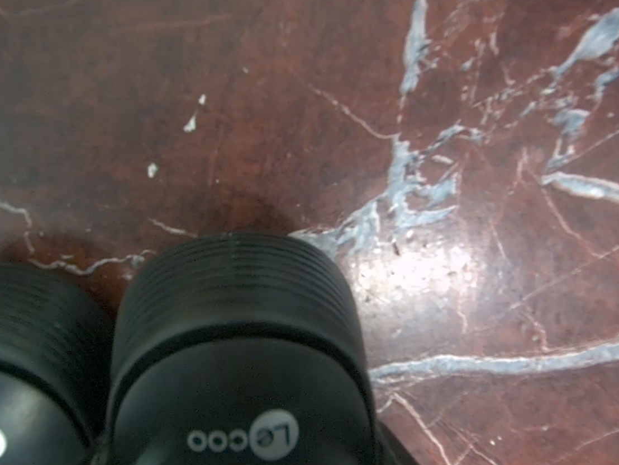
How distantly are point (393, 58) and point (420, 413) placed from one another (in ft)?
0.31

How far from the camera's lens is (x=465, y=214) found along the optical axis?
109 millimetres

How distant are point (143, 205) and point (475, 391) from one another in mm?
108

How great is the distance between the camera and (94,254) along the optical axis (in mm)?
96

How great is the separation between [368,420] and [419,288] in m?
0.04

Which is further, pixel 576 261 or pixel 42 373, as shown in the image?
pixel 576 261

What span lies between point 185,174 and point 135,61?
0.03 meters

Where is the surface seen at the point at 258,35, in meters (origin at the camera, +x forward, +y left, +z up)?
(0.090, 0.013, 0.045)

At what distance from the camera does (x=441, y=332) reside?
0.12 metres

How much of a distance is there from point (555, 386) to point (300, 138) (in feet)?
0.33

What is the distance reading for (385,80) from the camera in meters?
0.10

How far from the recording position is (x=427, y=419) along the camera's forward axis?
4.80 inches

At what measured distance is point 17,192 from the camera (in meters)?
0.09

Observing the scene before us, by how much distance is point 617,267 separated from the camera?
0.389 feet

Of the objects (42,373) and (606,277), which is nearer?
(42,373)

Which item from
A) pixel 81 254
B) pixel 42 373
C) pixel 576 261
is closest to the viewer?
pixel 42 373

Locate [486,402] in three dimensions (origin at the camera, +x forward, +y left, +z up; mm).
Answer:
(123, -50, -47)

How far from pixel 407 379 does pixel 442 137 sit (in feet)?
0.21

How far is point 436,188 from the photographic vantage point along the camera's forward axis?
106 mm

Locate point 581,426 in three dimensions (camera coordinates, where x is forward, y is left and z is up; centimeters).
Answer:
(13.0, -7.9, -5.4)

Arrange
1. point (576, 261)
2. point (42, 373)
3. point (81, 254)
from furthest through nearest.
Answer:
point (576, 261) > point (81, 254) > point (42, 373)

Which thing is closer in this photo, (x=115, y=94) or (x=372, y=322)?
(x=115, y=94)

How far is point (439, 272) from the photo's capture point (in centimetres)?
11.2
